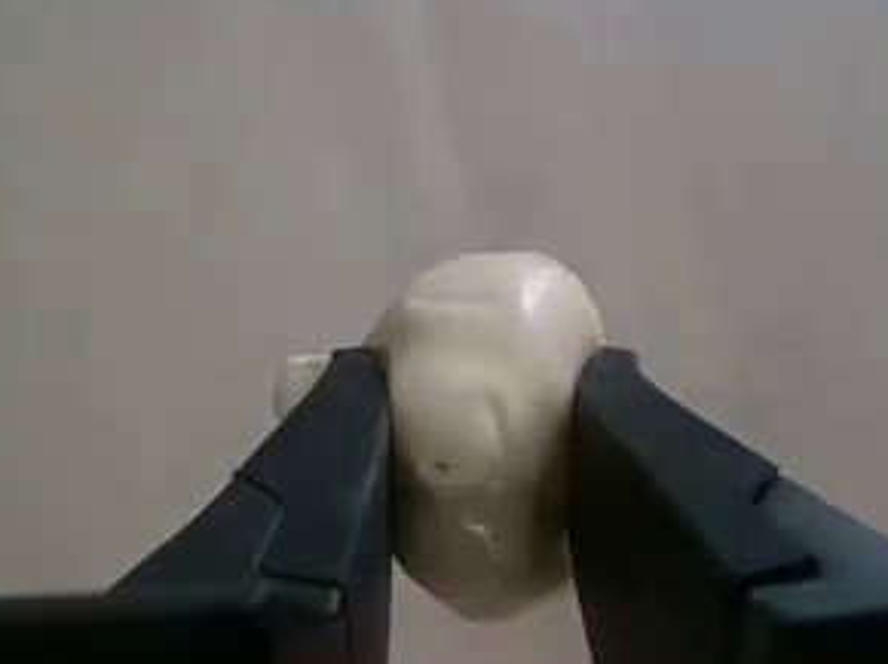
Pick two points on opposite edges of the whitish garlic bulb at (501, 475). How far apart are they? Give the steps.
Real size ≈ 3.6 cm
Edge pixels: (475, 254), (517, 609)
Size in the image = √((517 - 475)² + (609 - 254)²) = 357 px
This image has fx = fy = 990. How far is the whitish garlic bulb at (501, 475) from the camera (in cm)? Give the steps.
Depth = focal length · real size / size in the image = 990 · 3.6 / 357 = 10.0 cm
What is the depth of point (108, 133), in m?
0.252
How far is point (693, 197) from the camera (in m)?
0.210
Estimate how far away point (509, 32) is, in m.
0.229
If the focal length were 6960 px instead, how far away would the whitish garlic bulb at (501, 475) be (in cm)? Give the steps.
Depth = focal length · real size / size in the image = 6960 · 3.6 / 357 = 70.2 cm
